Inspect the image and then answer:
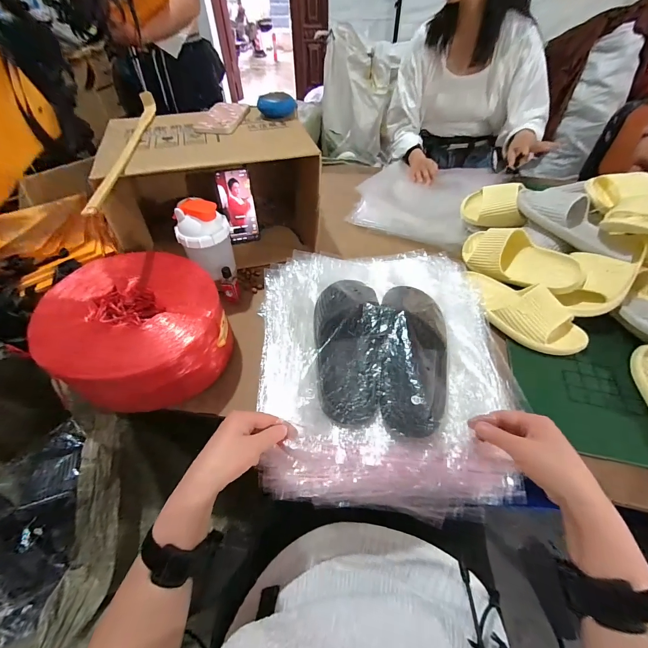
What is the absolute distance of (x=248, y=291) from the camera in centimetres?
70.0

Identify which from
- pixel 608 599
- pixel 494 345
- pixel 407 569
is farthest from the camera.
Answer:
pixel 494 345

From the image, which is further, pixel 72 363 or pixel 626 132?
pixel 626 132

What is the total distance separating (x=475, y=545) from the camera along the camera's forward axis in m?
0.447

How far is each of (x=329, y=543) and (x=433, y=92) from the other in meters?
1.360

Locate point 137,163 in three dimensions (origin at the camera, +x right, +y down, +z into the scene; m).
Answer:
(-0.339, -0.291, 0.570)

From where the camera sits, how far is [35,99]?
0.564 metres

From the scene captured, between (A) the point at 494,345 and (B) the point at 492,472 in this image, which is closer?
(B) the point at 492,472

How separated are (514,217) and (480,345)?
0.387m

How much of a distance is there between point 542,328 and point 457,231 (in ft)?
1.113

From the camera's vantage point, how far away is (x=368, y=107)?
7.681 ft

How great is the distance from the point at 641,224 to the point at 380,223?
1.760 feet

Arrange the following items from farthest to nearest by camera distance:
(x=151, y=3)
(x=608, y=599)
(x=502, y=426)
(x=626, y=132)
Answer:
(x=626, y=132) > (x=151, y=3) > (x=502, y=426) > (x=608, y=599)

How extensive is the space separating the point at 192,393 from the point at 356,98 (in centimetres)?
254.9

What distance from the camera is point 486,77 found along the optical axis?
3.316 feet

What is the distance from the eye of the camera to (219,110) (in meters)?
0.718

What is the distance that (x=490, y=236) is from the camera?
719mm

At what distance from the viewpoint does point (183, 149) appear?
0.611 meters

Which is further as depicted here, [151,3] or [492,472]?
[151,3]

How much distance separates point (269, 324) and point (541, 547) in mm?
469

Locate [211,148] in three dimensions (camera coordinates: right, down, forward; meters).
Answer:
(-0.222, -0.346, 0.619)

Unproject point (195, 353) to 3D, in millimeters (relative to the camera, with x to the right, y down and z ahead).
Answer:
(-203, 46, 494)

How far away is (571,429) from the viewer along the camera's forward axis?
512 mm
